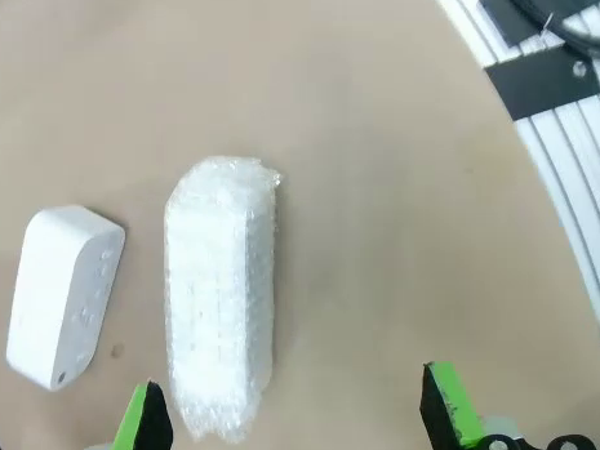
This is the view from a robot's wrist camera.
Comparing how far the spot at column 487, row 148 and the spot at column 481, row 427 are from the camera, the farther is the spot at column 487, row 148.
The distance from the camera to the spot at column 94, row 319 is 34.3 centimeters.
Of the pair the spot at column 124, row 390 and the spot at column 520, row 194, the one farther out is the spot at column 124, row 390.
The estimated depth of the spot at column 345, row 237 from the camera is 32.7 centimeters.
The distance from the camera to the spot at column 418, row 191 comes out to 31.5 centimeters.
